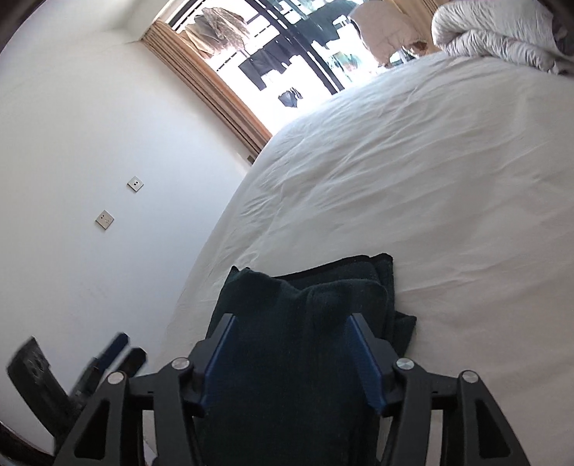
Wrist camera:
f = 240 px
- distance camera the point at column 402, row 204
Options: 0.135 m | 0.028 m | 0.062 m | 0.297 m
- 0.297 m
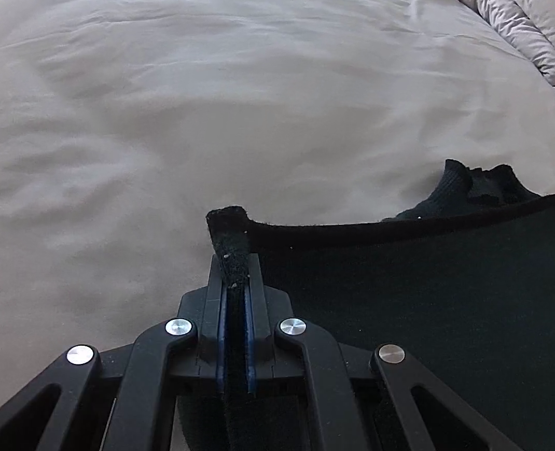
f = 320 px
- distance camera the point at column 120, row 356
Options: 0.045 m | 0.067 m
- 0.067 m
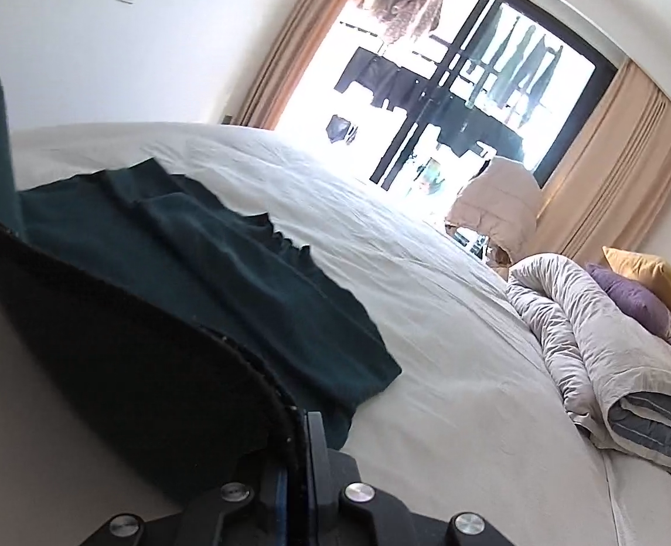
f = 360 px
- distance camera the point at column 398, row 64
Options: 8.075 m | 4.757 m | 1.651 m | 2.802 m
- 2.802 m
